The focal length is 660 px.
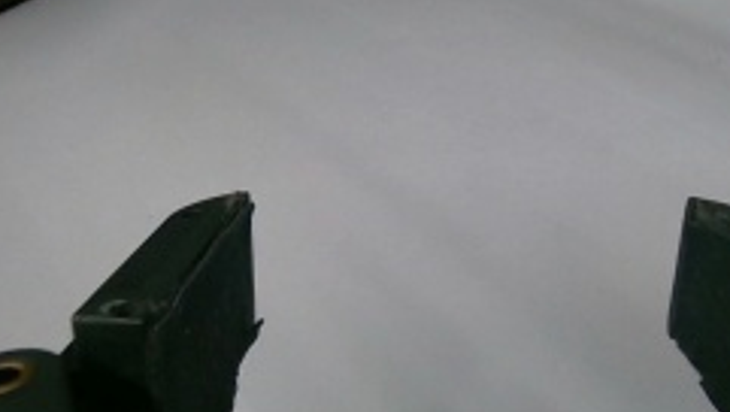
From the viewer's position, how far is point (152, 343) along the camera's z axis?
68 millimetres

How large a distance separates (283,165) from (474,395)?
0.11 m

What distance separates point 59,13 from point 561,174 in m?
0.27

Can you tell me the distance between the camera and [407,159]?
0.23 metres

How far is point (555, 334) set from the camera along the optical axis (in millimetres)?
178

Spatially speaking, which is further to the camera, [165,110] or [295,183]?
[165,110]

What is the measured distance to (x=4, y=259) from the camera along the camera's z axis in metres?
0.24

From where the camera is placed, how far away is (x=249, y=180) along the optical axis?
9.45 inches

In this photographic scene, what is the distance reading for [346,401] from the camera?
178 millimetres

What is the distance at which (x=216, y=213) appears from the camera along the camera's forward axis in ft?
0.31

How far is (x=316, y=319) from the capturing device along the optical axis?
0.20 m

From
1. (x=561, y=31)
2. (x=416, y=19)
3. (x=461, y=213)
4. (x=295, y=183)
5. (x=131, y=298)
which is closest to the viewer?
(x=131, y=298)

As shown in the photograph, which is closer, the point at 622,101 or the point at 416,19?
the point at 622,101

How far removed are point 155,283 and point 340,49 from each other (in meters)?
0.22

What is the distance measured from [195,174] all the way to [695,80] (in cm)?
18.6

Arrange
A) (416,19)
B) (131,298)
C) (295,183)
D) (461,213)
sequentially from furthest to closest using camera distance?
(416,19), (295,183), (461,213), (131,298)

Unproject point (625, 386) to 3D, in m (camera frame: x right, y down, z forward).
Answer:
(0.067, 0.046, 0.165)

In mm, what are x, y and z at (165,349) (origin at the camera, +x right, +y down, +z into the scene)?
(-21, 15, 70)

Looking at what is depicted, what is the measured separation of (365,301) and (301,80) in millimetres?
112

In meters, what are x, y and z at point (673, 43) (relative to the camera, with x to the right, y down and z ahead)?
(0.119, -0.062, 0.245)

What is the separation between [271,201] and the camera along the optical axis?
0.757 ft

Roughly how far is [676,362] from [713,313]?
3.51 inches

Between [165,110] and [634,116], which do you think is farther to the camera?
[165,110]
